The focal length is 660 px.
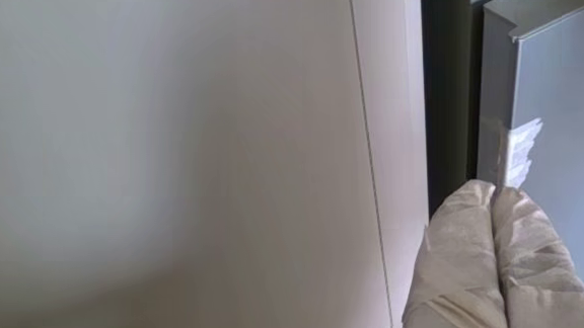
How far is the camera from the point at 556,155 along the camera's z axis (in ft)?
2.139

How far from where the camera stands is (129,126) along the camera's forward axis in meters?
0.489

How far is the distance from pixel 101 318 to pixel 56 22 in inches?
10.20

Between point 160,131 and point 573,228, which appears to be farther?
point 573,228

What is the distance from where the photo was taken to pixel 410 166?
68.4 centimetres

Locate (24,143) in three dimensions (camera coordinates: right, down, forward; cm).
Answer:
(-16.1, -1.1, 45.9)

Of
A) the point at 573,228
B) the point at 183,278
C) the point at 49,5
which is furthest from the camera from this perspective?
the point at 573,228

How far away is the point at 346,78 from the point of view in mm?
566

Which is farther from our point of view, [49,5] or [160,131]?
[160,131]

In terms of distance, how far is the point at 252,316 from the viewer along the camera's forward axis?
0.685m

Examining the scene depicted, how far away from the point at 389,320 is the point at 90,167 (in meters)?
0.487

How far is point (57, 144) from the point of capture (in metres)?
0.470

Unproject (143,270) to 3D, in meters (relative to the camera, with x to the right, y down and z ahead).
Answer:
(-0.118, 0.089, 0.572)

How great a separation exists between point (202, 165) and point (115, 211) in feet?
0.233

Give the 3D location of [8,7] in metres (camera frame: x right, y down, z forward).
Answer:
(-0.147, -0.082, 0.409)

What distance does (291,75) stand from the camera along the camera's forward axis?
1.751 ft

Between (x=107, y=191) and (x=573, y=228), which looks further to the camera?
(x=573, y=228)

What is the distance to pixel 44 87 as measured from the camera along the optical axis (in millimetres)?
444

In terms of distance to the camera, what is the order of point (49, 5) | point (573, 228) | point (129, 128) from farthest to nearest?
point (573, 228), point (129, 128), point (49, 5)

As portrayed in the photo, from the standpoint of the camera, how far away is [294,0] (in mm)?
496

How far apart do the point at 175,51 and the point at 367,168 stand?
0.239 m

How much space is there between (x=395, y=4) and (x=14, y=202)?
12.33 inches

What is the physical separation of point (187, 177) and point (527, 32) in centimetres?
29.3
